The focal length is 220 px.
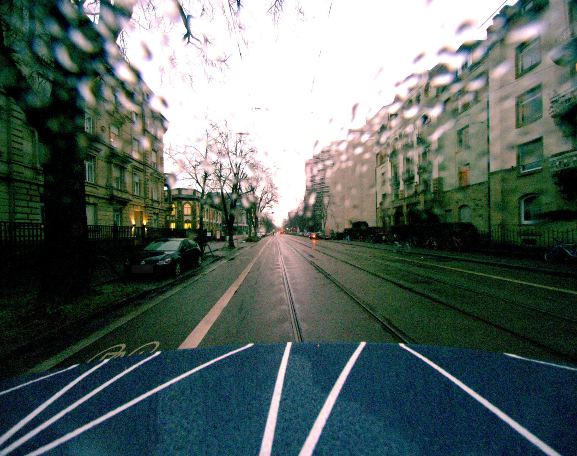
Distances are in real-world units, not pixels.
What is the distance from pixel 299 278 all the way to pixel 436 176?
22541 mm

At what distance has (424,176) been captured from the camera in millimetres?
24984

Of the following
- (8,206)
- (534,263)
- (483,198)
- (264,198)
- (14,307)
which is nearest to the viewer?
(14,307)

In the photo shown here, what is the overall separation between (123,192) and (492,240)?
32.1 metres

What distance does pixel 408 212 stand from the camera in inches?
999

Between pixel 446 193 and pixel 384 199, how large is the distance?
13481 millimetres

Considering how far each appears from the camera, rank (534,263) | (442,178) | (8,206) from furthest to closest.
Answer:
(442,178) → (8,206) → (534,263)

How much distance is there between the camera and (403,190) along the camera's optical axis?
94.4 feet

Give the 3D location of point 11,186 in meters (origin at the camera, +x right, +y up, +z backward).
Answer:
(-15.29, 2.28, -12.23)

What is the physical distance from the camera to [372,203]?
142 feet

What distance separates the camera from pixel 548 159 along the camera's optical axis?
45.4 feet

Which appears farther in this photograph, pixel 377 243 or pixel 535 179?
pixel 377 243

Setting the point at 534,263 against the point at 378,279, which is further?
the point at 534,263

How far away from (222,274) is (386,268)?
6.98 metres

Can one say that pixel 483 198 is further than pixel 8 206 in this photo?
Yes

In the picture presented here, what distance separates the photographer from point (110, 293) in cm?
578

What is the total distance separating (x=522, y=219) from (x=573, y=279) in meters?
12.1

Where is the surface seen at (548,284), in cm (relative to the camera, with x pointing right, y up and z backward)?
(773, -169, -641)

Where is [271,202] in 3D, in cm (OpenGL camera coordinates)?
(-447, 663, -5723)

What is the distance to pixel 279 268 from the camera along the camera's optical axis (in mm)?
10005

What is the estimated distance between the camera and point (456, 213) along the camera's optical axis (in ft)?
68.8

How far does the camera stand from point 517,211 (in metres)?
15.8

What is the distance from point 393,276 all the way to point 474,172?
59.2 ft
